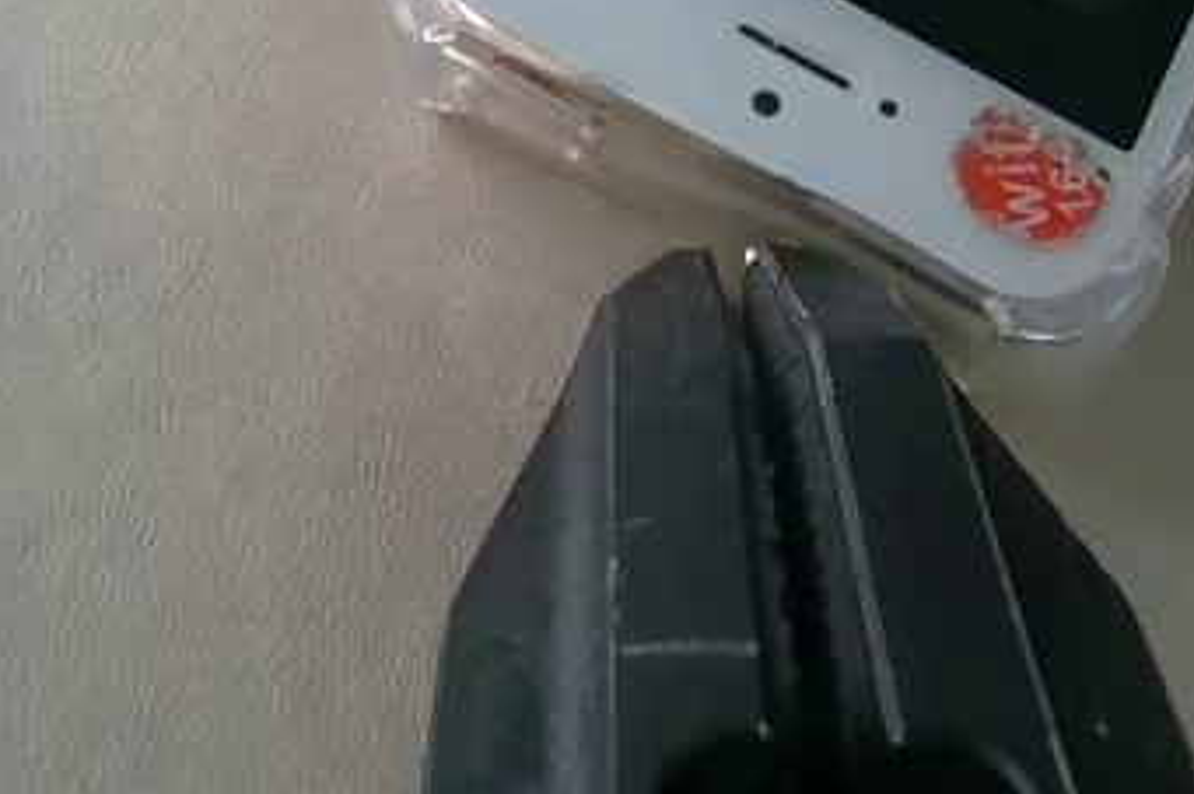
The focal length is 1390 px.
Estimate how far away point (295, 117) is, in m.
0.108
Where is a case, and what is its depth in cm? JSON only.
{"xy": [491, 78], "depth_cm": 10.3}
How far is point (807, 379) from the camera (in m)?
0.074
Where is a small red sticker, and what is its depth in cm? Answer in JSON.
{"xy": [1031, 176], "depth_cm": 10.5}
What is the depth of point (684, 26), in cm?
10.4
